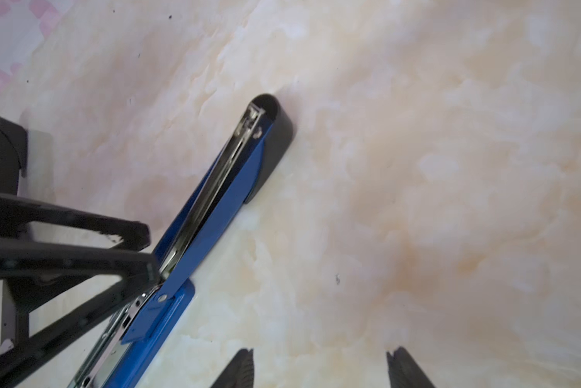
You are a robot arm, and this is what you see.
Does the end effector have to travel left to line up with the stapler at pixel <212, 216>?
yes

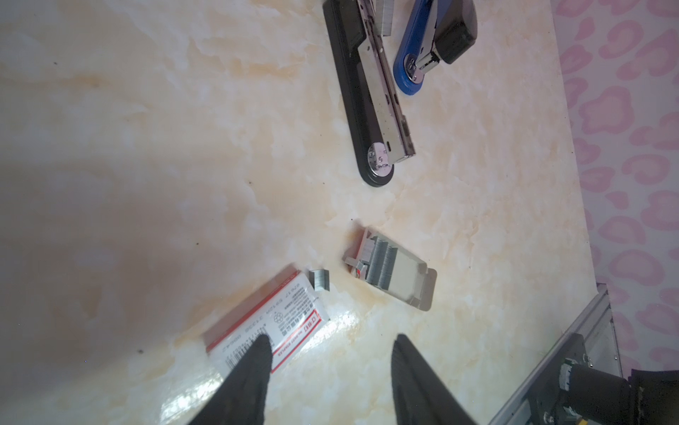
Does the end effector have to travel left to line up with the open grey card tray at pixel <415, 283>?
no

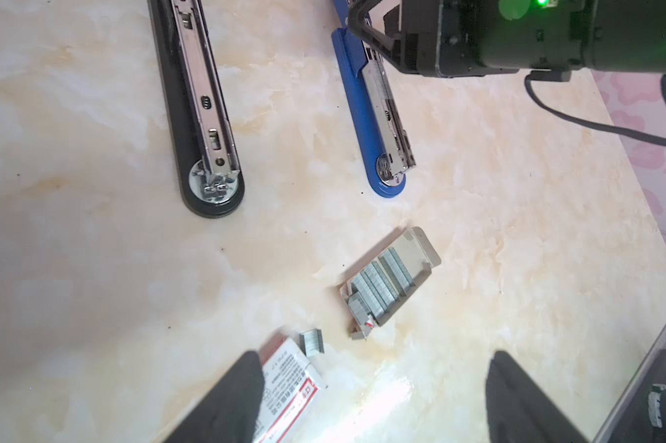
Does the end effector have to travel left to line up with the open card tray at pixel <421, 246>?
no

